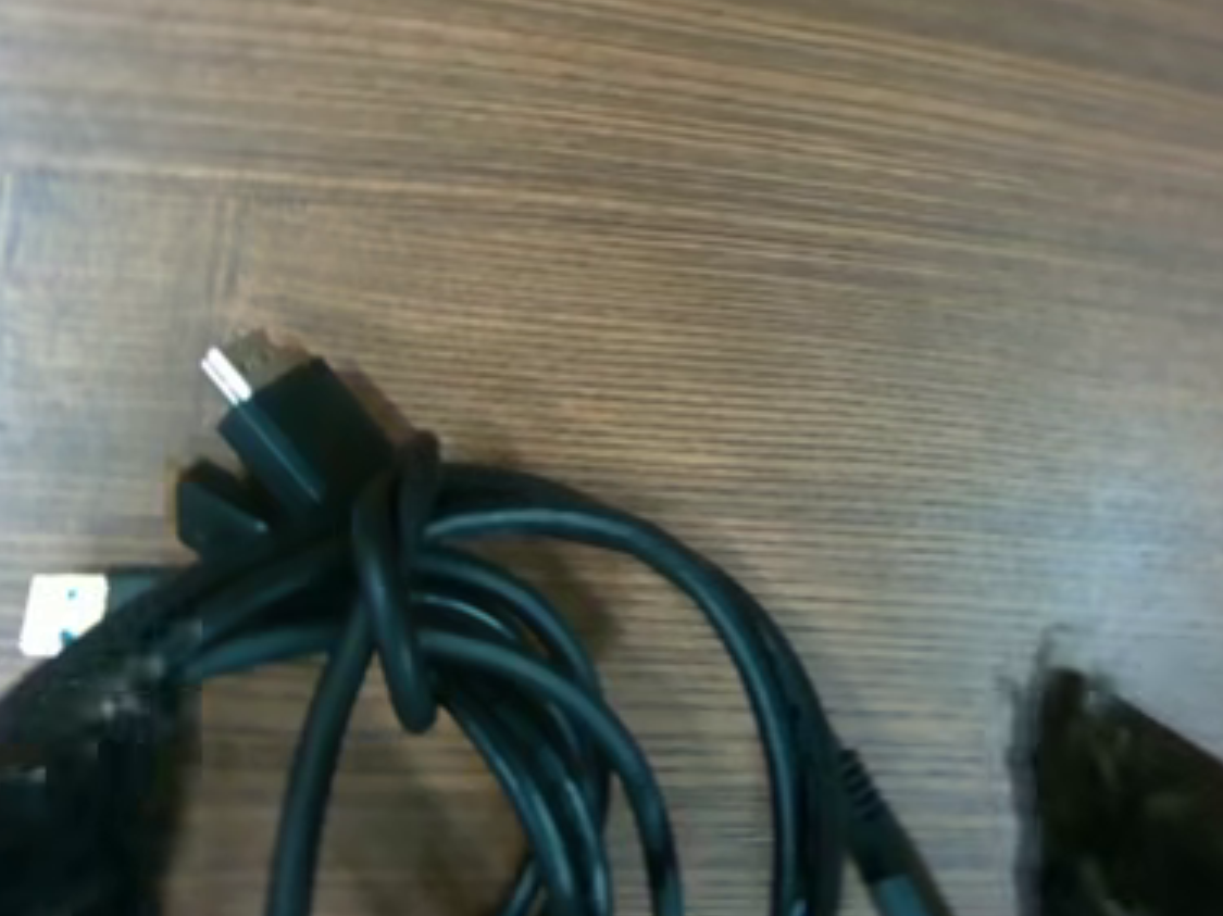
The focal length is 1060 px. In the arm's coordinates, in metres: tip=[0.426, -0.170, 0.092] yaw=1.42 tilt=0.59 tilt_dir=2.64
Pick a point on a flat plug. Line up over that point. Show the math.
Flat plug: at (278, 418)
Spot straight below the gripper: (508, 595)
Offset right in the picture ≈ -0.038 m
Offset up in the picture ≈ 0.028 m
Picture right, in the arm's axes = (cos(yaw), sin(yaw)) = (cos(1.42), sin(1.42)) = (0.150, 0.989)
Picture up, in the arm's axes = (-sin(yaw), cos(yaw)) = (-0.989, 0.150)
Move = offset right × picture right + offset up × picture up = -0.038 × (0.150, 0.989) + 0.028 × (-0.989, 0.150) = (-0.033, -0.033) m
Goal = tip + move = (0.426, -0.170) + (-0.033, -0.033) = (0.393, -0.203) m
Length of the move = √((-0.033)² + (-0.033)²) = 0.047 m
Lined up to begin with (within 0.02 m)? 0.047 ≥ 0.02, so no
